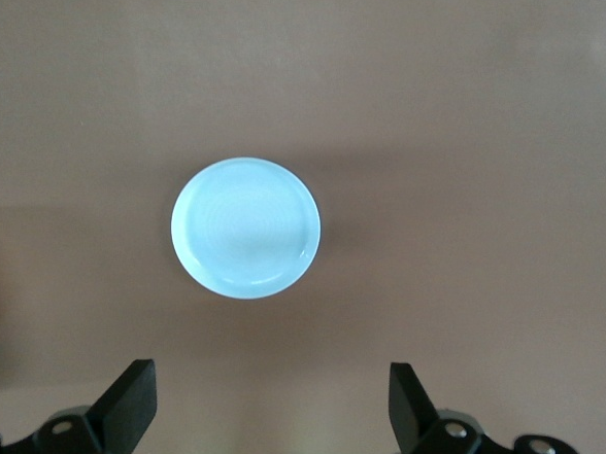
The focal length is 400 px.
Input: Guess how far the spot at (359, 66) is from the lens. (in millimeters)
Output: 474 millimeters
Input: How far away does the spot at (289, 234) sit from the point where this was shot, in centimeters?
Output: 52.0 centimeters
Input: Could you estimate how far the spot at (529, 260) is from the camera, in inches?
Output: 22.7 inches
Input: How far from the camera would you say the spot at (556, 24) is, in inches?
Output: 19.0 inches
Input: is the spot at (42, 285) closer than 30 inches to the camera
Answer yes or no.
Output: yes
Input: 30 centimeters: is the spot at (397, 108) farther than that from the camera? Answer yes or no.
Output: yes
